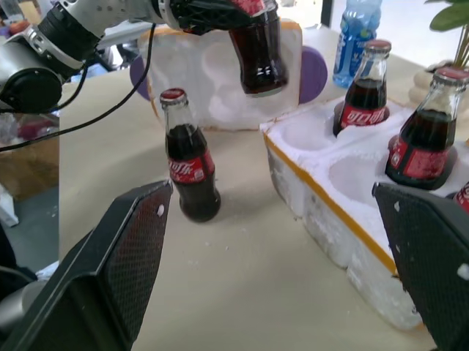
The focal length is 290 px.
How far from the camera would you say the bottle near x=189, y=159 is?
About 0.316 m from the camera.

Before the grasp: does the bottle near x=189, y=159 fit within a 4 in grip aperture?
Yes

